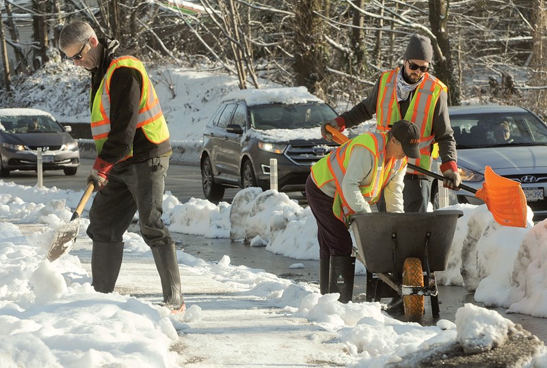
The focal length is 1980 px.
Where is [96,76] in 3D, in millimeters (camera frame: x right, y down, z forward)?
(-1083, -658, 12157)

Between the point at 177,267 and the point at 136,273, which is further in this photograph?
the point at 136,273

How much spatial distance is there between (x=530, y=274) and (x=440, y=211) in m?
1.44

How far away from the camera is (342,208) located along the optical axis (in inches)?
518

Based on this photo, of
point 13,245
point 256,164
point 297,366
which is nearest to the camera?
point 297,366

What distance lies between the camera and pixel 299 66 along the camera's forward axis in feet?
171

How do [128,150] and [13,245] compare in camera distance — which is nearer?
[128,150]

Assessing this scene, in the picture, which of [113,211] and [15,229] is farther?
[15,229]

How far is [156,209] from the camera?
12341 millimetres

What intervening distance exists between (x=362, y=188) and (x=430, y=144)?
1638mm

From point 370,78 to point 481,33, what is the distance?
5657 millimetres

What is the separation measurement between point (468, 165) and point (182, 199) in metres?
12.5

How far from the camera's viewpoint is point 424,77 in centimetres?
1417

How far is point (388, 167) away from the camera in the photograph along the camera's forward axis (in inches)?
511

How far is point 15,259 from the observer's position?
637 inches

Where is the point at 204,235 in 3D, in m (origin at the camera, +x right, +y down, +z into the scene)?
(-0.84, 0.64, 24.39)

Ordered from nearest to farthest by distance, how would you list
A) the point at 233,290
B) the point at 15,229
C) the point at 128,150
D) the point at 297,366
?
the point at 297,366 → the point at 128,150 → the point at 233,290 → the point at 15,229

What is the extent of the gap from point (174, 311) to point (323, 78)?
39845 mm

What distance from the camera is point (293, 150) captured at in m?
29.8

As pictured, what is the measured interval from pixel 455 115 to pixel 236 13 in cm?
2716

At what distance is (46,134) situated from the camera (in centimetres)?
4667

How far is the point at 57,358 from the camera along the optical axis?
356 inches

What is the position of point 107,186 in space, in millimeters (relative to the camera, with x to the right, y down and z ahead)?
(-1053, 17, 12593)
